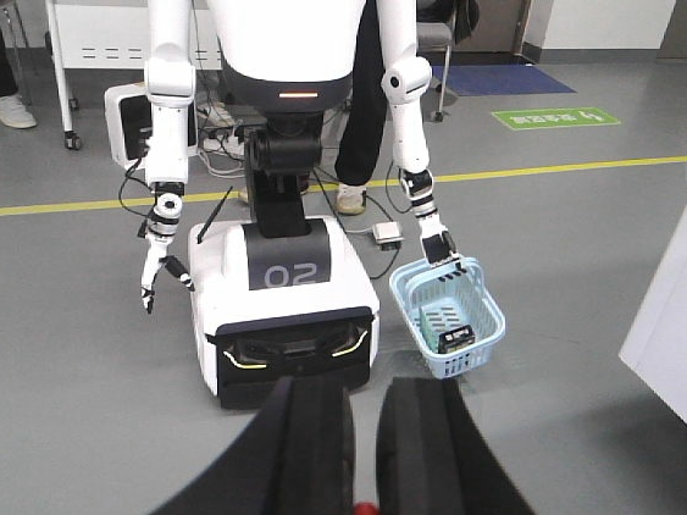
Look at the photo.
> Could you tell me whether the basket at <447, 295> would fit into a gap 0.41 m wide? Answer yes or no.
Yes
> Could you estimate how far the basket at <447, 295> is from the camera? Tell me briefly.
The basket at <447, 295> sits 1.68 m from the camera.
